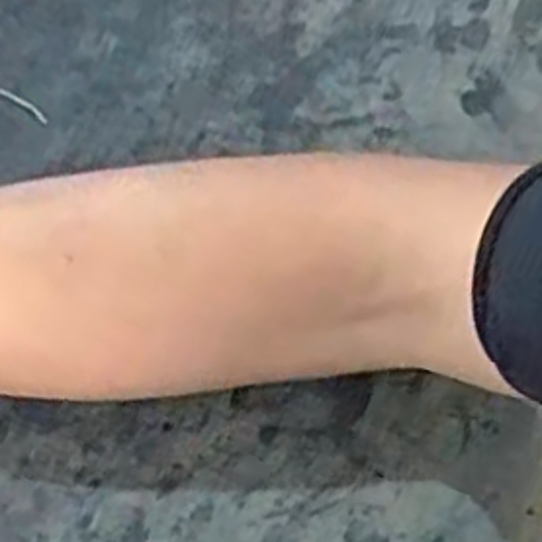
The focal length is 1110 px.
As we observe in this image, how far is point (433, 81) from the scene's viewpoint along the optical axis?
1.461 feet

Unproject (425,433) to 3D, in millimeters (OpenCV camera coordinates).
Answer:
(49, 51, 347)

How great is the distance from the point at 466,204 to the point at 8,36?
22.8 centimetres

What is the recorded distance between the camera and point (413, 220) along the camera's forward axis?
30.7cm

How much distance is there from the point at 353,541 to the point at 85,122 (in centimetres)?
19.9

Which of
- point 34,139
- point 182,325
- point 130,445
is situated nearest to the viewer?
point 182,325

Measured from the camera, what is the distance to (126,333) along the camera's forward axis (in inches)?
12.46

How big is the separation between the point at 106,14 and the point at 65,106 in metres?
0.051

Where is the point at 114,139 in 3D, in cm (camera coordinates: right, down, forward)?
(-5.8, -4.8, 43.0)

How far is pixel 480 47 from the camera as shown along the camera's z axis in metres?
0.456

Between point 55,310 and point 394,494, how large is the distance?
114 mm

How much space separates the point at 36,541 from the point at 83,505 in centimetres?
1.7

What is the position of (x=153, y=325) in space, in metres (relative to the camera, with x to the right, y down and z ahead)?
(-0.033, 0.016, 0.315)

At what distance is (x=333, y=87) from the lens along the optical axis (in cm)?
44.2

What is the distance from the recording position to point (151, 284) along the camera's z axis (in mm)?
310

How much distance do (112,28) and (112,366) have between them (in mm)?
184

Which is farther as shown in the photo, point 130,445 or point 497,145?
point 497,145

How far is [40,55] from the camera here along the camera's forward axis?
17.73 inches

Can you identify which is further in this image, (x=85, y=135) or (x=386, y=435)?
(x=85, y=135)

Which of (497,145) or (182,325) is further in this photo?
(497,145)

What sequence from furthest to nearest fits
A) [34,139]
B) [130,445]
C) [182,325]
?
1. [34,139]
2. [130,445]
3. [182,325]

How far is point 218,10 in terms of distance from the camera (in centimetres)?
46.6

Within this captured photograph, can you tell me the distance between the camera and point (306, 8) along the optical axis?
47.0 cm
